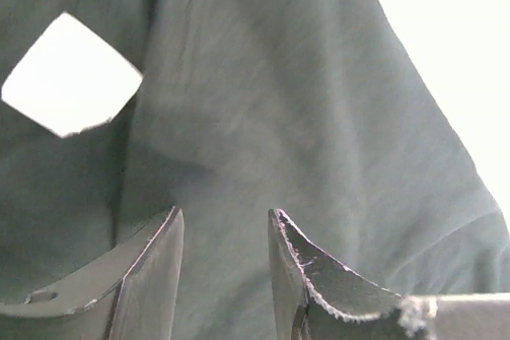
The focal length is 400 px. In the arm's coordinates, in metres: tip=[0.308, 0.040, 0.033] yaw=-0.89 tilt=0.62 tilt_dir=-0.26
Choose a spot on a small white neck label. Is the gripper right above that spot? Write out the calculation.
Small white neck label: pixel (71, 83)
Spot straight below the gripper: (202, 191)
Gap right in the image: about -0.041 m
Gap up in the image: about 0.050 m
Image right, in the arm's axes = (cos(yaw), sin(yaw)) = (cos(-0.89), sin(-0.89)) = (0.629, -0.777)
Image up, in the arm's axes = (-sin(yaw), cos(yaw)) = (0.777, 0.629)
Move = gap right * image right + gap up * image up = -0.041 * (0.629, -0.777) + 0.050 * (0.777, 0.629) = (0.013, 0.063) m
Goal = tip + move = (0.308, 0.040) + (0.013, 0.063) = (0.321, 0.103) m
Distance to move = sqrt(0.013^2 + 0.063^2) = 0.064 m
Lined up (within 0.02 m)? 0.064 >= 0.02, so no
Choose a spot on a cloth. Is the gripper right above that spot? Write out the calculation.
Cloth: pixel (283, 96)
Spot straight below the gripper: (202, 191)
Gap right in the image: about 0.040 m
Gap up in the image: about 0.033 m
Image right, in the arm's axes = (cos(yaw), sin(yaw)) = (cos(-0.89), sin(-0.89)) = (0.629, -0.777)
Image up, in the arm's axes = (-sin(yaw), cos(yaw)) = (0.777, 0.629)
Move = gap right * image right + gap up * image up = 0.040 * (0.629, -0.777) + 0.033 * (0.777, 0.629) = (0.051, -0.010) m
Goal = tip + move = (0.308, 0.040) + (0.051, -0.010) = (0.359, 0.030) m
Distance to move = sqrt(0.051^2 + (-0.010)^2) = 0.052 m
Lined up (within 0.02 m)? 0.052 >= 0.02, so no
